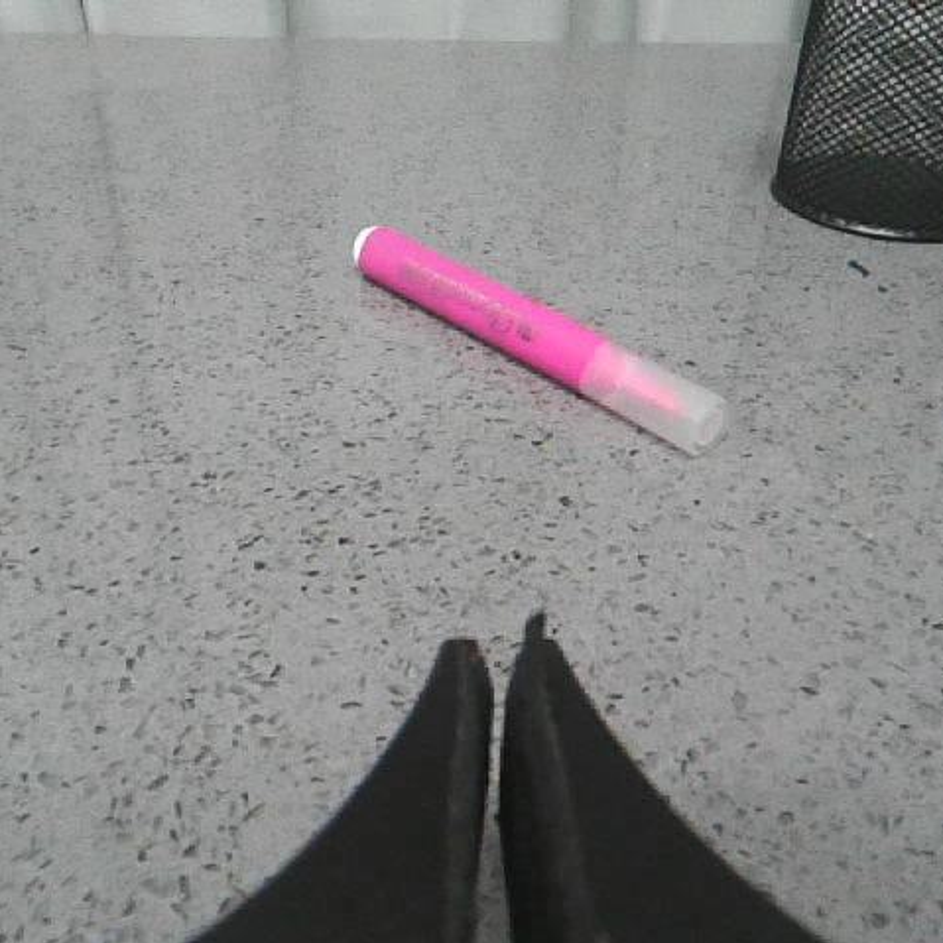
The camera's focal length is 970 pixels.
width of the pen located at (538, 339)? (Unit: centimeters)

Approximately 1.6 cm.

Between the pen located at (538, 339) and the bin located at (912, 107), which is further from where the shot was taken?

I think the bin.

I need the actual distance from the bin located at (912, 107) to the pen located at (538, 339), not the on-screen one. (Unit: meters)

About 0.172 m apart.

